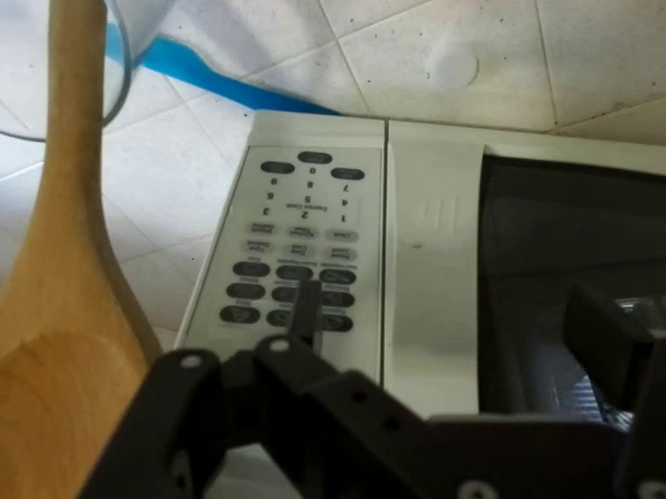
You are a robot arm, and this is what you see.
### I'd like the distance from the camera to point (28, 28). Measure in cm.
Maybe 30.6 cm.

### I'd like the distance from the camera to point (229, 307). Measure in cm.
Maybe 20.6 cm.

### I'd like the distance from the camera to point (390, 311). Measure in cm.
Maybe 21.2 cm.

